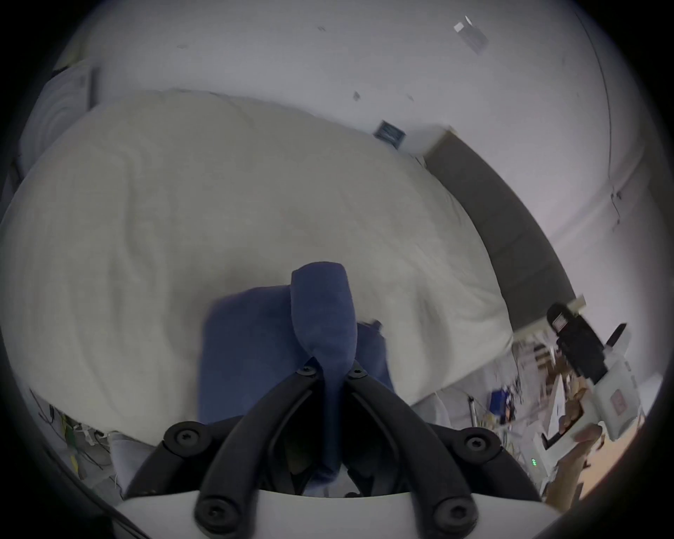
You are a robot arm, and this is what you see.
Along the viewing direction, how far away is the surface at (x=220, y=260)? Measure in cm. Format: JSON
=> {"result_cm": 25.6}
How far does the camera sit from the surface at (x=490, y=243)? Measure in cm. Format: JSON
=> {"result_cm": 67.6}
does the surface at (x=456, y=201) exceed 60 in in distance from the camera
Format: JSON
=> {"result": false}
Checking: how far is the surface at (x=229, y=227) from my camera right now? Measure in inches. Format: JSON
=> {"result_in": 11.3}
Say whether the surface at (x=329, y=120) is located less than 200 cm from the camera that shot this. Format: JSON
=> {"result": true}
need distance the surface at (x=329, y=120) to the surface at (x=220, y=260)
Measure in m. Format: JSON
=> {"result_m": 0.920}
